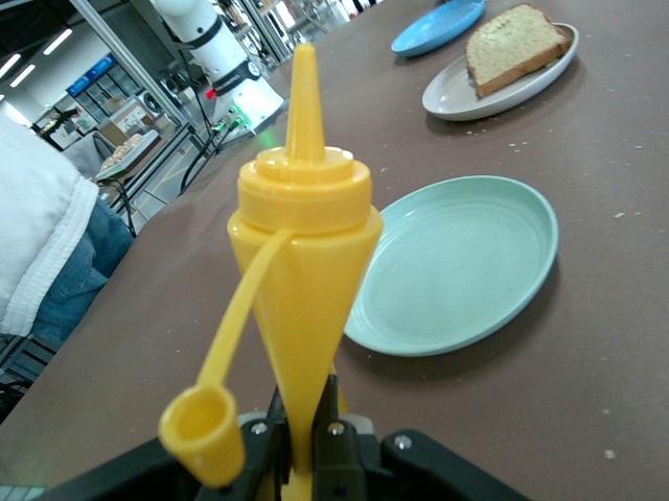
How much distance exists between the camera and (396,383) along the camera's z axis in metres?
0.30

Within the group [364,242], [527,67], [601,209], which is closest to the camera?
[364,242]

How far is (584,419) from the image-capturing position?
224 millimetres

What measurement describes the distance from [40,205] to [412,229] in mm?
720

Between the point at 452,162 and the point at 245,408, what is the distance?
35.0 cm

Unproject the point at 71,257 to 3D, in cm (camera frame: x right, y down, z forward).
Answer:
(-51.5, 1.0, 77.8)

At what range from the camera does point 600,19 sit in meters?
0.53

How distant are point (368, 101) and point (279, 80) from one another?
72.8 cm

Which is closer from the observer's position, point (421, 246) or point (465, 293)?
point (465, 293)

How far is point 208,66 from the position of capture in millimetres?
1006

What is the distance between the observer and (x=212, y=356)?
82 mm

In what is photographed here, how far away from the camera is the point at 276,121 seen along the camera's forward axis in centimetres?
103.0

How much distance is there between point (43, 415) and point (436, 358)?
22.77 inches

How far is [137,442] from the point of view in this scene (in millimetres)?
418

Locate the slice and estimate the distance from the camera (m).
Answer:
(518, 42), 0.526 m

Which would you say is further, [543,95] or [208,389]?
[543,95]

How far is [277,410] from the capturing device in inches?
5.11

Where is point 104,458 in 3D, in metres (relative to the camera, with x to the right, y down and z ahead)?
(-0.249, 0.221, 0.427)

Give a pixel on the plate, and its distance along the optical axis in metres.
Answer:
(451, 99), 0.576 metres
